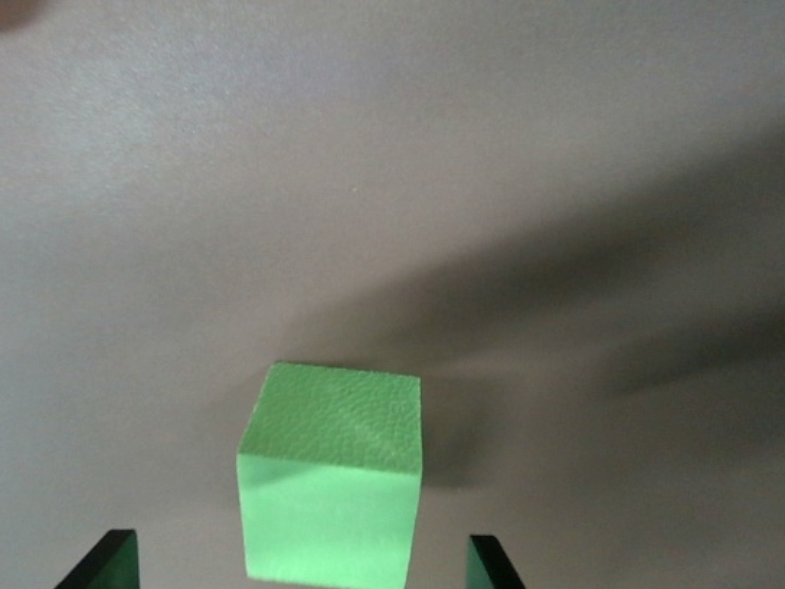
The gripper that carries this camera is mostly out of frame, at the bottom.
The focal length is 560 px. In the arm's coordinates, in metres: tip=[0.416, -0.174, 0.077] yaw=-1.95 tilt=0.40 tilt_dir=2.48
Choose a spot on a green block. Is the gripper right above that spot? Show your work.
Green block: at (332, 474)
Spot straight below the gripper: (317, 499)
Offset right in the picture: about 0.004 m
Offset up in the picture: about 0.010 m
Picture right, in the arm's axes = (cos(yaw), sin(yaw)) = (cos(-1.95), sin(-1.95)) = (-0.370, -0.929)
Picture up, in the arm's axes = (-sin(yaw), cos(yaw)) = (0.929, -0.370)
Move = offset right * picture right + offset up * picture up = 0.004 * (-0.370, -0.929) + 0.010 * (0.929, -0.370) = (0.008, -0.007) m
Goal = tip + move = (0.416, -0.174) + (0.008, -0.007) = (0.424, -0.181) m
Length of the move = sqrt(0.008^2 + (-0.007)^2) = 0.011 m
Lined up (within 0.02 m)? 0.011 < 0.02, so yes
